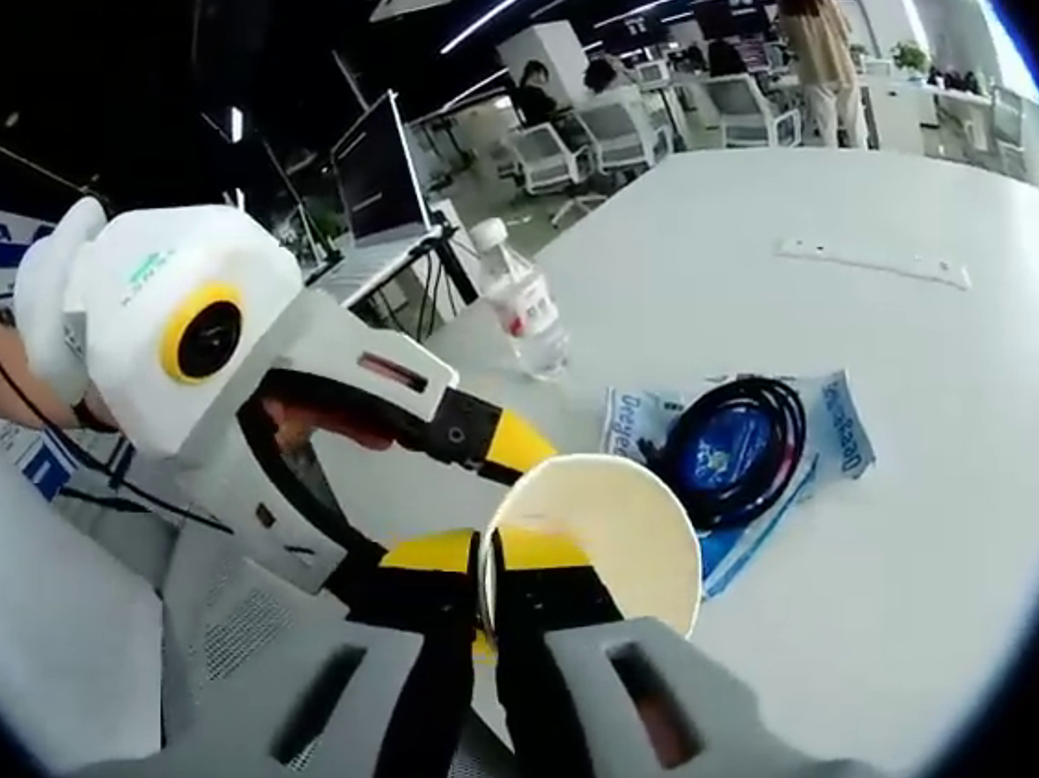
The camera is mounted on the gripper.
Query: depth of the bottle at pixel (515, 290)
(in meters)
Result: About 0.352 meters from the camera.
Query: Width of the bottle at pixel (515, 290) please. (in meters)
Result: I'd put it at 0.054 meters.
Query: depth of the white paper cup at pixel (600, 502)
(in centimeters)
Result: Depth: 11.3 centimeters.
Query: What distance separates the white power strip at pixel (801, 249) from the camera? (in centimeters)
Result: Roughly 35.6 centimeters from the viewpoint.
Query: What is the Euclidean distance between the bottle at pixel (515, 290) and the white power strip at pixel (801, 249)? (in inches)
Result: 15.3 inches or so.
